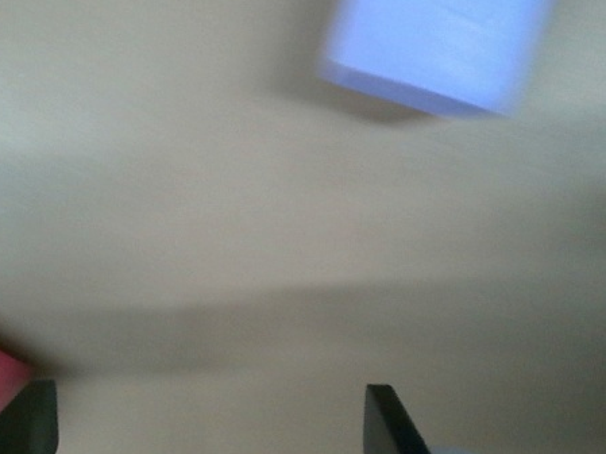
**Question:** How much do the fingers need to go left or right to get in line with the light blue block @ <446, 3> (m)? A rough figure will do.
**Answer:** Right: 0.08 meters

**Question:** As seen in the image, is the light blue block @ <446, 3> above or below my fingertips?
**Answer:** Above

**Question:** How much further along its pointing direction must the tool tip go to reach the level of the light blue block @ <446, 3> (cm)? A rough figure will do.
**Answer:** 2 centimeters

